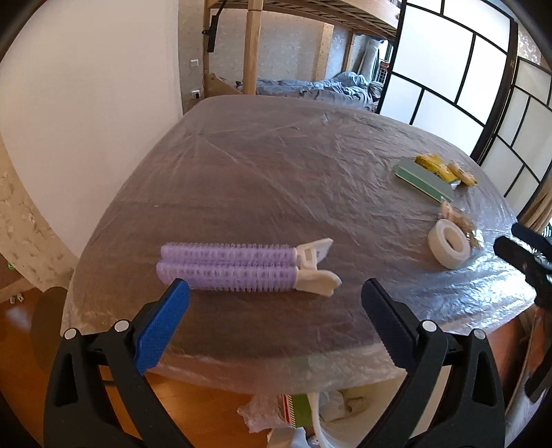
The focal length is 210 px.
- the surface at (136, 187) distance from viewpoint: 179 mm
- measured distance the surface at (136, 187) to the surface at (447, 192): 363 mm
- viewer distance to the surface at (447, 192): 203 mm
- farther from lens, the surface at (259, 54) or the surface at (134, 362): the surface at (259, 54)
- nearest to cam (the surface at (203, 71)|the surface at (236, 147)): the surface at (236, 147)
